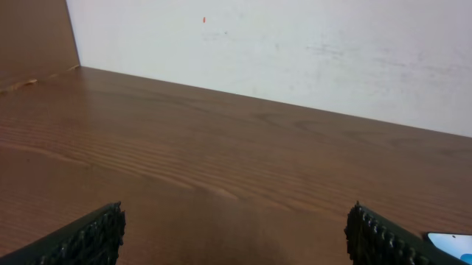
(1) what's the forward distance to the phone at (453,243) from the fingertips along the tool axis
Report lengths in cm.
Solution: Approximately 13.1 cm
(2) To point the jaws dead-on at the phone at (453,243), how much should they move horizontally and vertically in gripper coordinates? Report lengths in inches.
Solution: 10.4 in right / 7.0 in down
